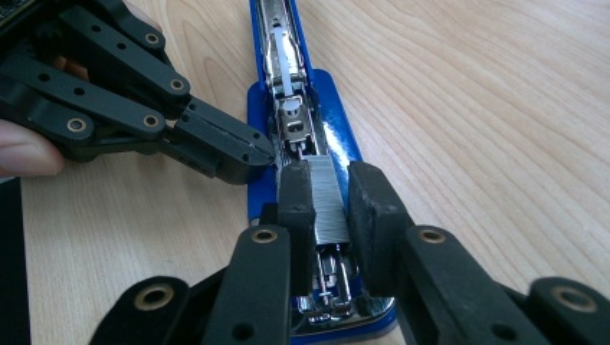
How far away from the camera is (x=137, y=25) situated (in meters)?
0.122

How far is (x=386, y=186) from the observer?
0.083 metres

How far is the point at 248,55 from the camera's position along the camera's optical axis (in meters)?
0.205

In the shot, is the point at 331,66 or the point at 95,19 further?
the point at 331,66

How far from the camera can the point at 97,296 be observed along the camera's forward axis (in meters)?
0.138

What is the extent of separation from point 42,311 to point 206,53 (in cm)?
16.7

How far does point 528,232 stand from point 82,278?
198mm

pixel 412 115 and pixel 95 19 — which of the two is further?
pixel 412 115

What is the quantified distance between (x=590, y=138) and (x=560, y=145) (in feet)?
0.047

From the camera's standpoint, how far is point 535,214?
0.132m

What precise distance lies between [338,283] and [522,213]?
94 millimetres

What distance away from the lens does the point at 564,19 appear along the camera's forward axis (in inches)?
7.30

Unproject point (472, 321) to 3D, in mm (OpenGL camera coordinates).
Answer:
(26, -23, -48)

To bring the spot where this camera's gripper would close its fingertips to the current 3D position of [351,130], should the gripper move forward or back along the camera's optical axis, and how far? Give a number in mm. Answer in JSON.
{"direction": "forward", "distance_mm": 53}

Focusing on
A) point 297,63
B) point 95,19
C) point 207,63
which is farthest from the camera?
point 207,63

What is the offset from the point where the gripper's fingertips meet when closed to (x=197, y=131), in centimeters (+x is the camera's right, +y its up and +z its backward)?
(-4.8, 2.2, -0.4)

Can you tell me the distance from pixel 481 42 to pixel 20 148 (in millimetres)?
224

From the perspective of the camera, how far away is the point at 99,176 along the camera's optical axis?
171 mm

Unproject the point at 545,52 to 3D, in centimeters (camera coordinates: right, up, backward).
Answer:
(13.6, 6.8, -17.5)

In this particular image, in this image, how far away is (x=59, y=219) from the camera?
0.161 m

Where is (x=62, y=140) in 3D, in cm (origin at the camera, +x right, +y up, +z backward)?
(-7.6, 1.0, -9.8)

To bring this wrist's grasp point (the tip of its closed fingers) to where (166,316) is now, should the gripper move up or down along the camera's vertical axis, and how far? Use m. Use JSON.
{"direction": "down", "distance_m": 0.018}

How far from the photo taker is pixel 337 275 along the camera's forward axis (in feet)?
0.292

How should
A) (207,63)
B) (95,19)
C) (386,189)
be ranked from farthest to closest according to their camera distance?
(207,63) > (95,19) > (386,189)

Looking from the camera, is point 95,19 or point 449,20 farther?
point 449,20

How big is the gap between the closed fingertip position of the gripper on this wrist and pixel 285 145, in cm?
2.9

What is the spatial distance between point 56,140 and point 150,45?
0.050 m
